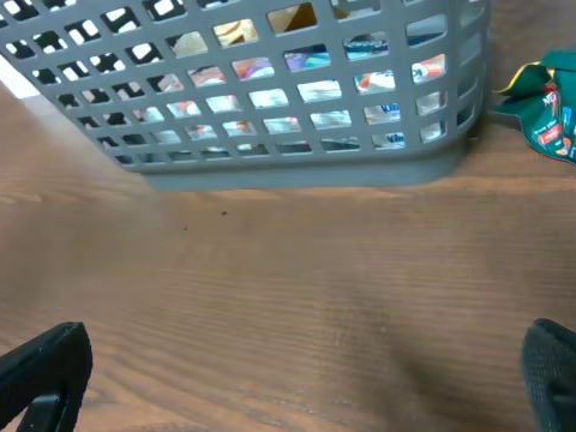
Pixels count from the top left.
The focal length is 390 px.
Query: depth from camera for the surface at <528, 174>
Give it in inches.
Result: 10.3 in
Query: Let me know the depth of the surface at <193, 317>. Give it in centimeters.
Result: 28.6 cm
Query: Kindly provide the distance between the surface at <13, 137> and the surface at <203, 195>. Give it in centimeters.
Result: 61.2 cm
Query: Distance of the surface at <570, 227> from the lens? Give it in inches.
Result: 8.8 in
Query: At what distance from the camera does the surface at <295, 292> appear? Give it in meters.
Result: 0.268 m
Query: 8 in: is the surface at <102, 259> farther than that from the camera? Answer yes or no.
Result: yes
